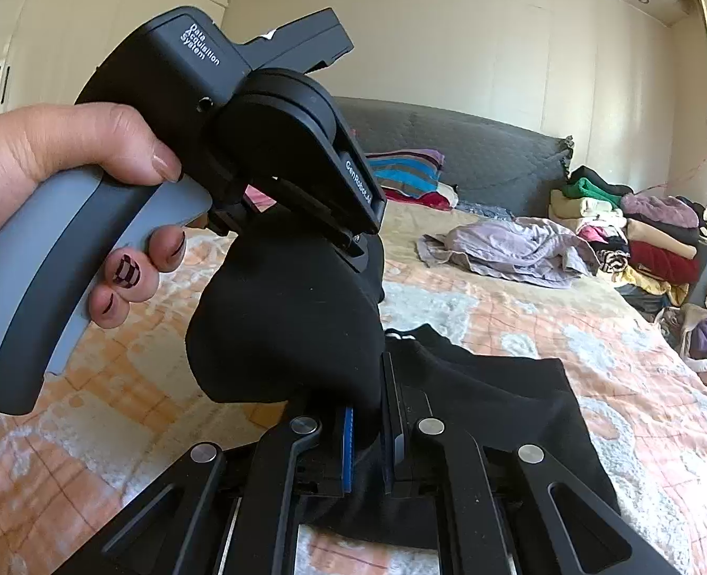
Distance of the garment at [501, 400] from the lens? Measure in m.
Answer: 0.255 metres
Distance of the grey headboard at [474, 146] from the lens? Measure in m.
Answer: 1.788 metres
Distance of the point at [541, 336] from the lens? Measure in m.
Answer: 0.432 metres
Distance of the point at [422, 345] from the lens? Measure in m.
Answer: 0.351 metres
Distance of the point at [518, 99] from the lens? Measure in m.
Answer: 1.762 metres
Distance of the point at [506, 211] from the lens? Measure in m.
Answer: 1.740 metres
